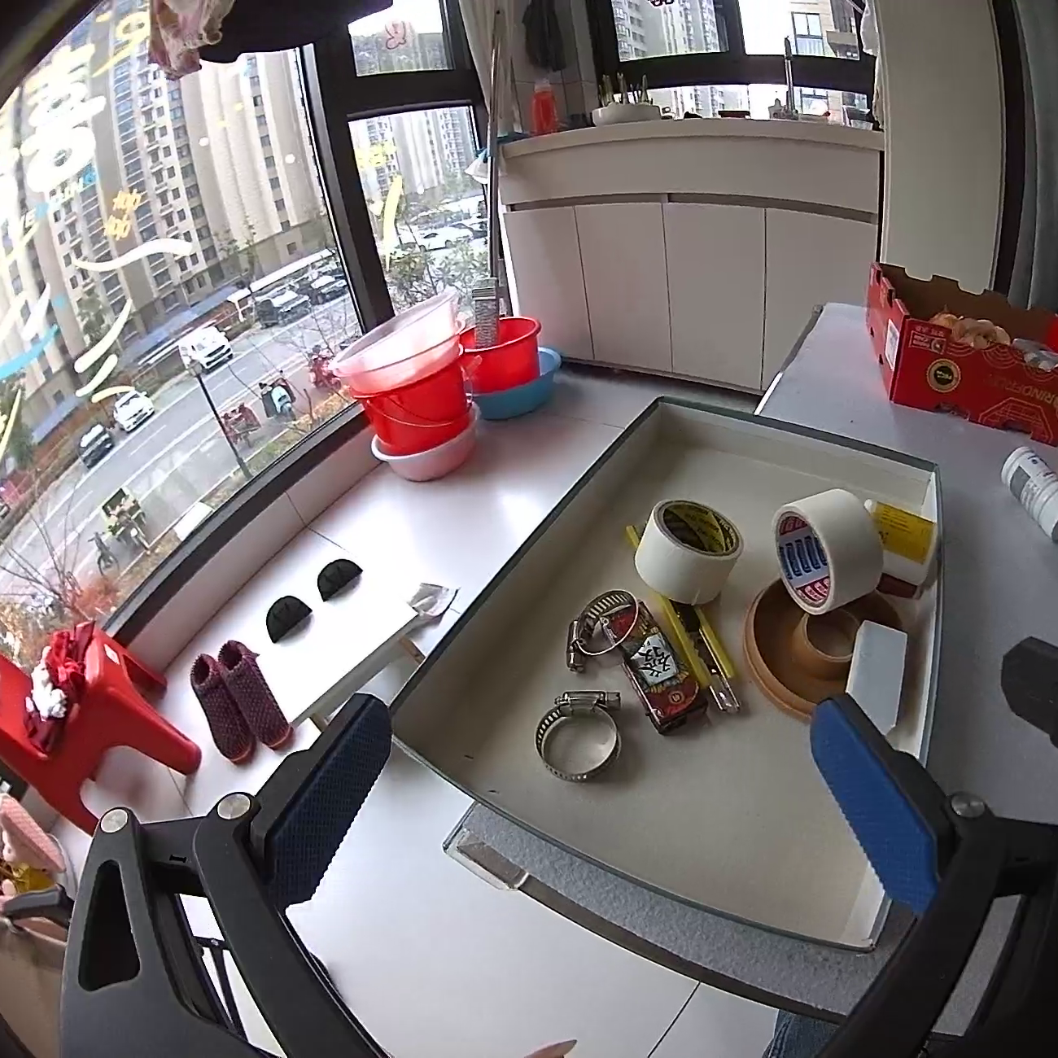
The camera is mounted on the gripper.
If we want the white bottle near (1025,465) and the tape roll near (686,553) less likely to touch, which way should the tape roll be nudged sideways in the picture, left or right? left
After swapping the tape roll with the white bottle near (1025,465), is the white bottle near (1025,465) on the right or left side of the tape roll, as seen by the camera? left
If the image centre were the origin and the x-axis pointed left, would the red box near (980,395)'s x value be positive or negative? negative
